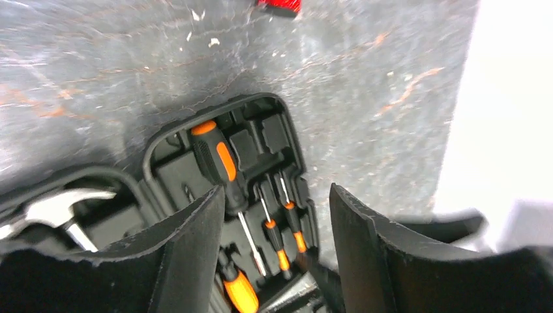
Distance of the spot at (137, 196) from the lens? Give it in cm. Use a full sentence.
Relative to the camera, the spot at (137, 196) sits at a depth of 21.9 cm.
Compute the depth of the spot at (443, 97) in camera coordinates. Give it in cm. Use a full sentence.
From the lens, the spot at (443, 97) is about 51.4 cm away.
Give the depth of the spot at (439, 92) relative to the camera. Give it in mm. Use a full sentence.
Looking through the camera, the spot at (439, 92) is about 501 mm away.
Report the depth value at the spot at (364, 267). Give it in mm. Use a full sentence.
Measured from the camera, the spot at (364, 267) is 90 mm away.
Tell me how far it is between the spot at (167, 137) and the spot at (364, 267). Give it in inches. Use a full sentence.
distance from the spot at (167, 137) to the spot at (364, 267) is roughly 7.9 in
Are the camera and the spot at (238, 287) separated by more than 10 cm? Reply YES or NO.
YES
